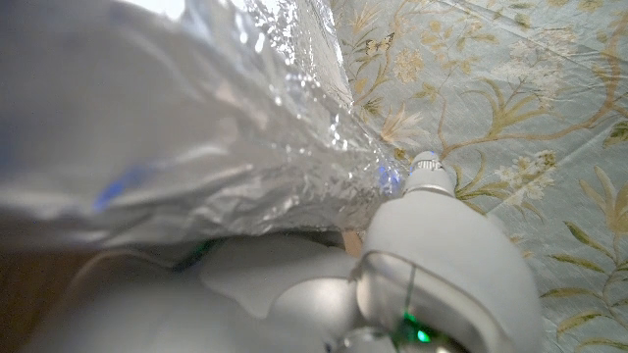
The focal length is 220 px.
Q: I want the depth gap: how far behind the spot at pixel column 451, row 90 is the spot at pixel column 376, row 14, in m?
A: 0.157 meters more distance.
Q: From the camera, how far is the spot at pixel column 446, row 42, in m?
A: Maybe 0.506 meters.
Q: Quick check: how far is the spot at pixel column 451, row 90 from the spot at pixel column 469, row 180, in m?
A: About 0.189 meters, straight-line.
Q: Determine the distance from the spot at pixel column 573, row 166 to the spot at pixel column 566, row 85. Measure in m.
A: Approximately 0.136 meters.
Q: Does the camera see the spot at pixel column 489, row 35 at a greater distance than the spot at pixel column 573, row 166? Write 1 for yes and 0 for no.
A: 1
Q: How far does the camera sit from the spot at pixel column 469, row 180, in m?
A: I'd say 0.428 meters.
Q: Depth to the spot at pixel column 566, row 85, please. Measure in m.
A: That's 0.383 meters.
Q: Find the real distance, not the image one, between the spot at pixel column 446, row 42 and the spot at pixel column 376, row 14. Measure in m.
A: Around 0.238 meters.
